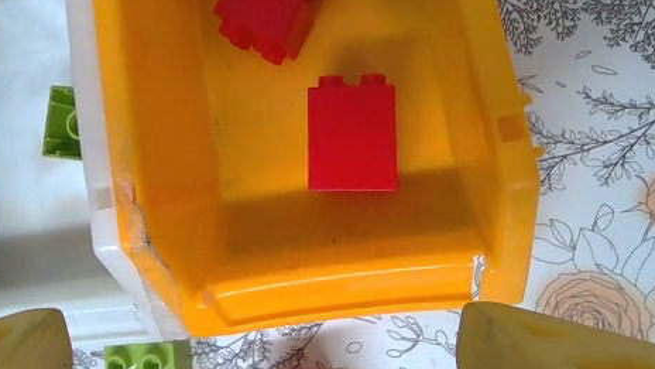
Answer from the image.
- Along the tool's pointing axis, how far past the tip is the orange plastic bin at pixel (148, 106) (m)? No need to be exact.
- 0.10 m more.
- How far across, left or right, is the orange plastic bin at pixel (148, 106) from the jaws (m)? No need to be exact.
- Roughly 0.04 m left for the orange plastic bin at pixel (148, 106).
